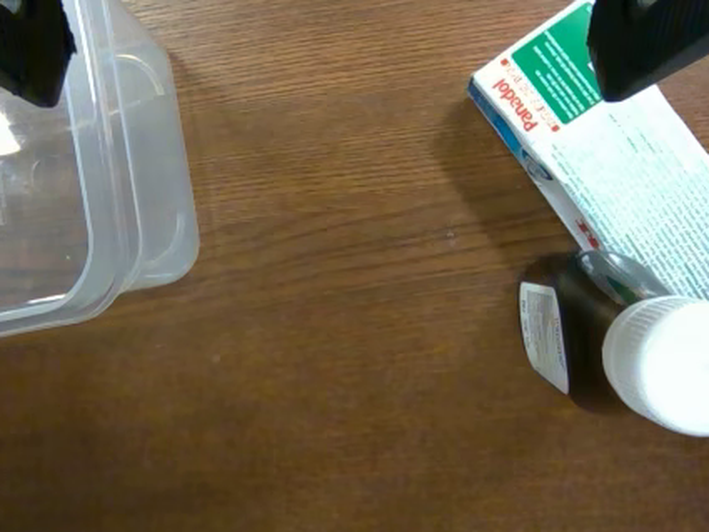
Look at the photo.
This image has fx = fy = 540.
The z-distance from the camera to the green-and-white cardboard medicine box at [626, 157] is 0.198 m.
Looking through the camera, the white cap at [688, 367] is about 0.122 m away.
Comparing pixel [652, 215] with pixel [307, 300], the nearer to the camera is pixel [652, 215].
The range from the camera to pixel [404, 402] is 0.238 m.
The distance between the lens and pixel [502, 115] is 0.206 m.
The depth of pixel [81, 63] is 0.140 m.
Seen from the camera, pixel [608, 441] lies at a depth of 0.233 m.
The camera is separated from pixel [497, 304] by 0.235 m.
